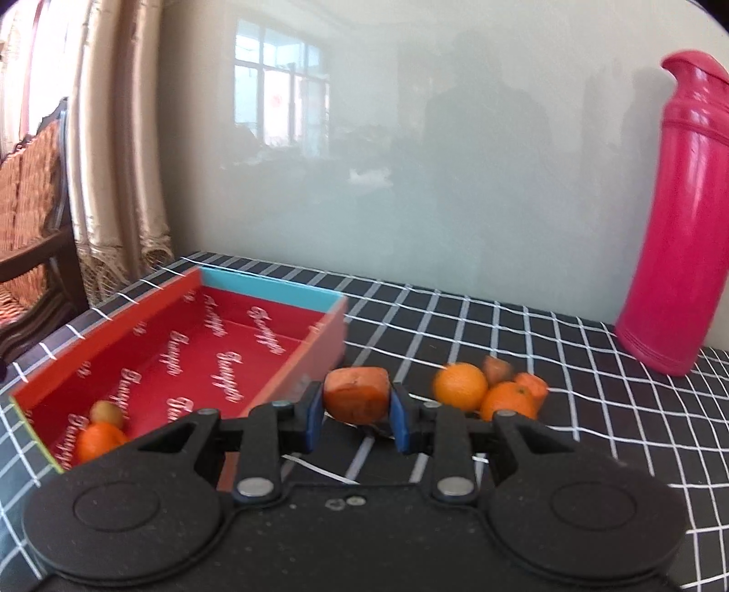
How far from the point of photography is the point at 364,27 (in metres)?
0.340

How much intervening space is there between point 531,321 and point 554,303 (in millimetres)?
79

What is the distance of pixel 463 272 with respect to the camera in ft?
1.458

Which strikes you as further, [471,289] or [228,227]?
[228,227]

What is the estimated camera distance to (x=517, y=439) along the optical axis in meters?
0.072

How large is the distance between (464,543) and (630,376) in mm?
359

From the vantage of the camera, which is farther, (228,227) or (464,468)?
(228,227)

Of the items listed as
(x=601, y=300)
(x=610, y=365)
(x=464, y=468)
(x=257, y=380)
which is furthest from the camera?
(x=601, y=300)

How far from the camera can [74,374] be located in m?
0.192

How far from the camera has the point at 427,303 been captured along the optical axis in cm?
40.3

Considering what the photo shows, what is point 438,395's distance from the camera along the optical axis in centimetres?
24.1

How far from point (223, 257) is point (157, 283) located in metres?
0.123

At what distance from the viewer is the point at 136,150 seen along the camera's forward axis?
18.13 inches

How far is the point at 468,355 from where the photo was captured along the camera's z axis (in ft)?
1.024

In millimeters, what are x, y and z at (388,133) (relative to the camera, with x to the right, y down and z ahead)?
(41, -232, 402)

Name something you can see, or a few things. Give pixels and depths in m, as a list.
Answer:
- orange chunk [358,394]: 0.115 m
- table [570,364]: 0.294 m
- red tray [192,346]: 0.300 m

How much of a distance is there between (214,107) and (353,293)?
0.409 metres

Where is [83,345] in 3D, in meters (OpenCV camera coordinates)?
(-0.217, 0.028, 0.202)
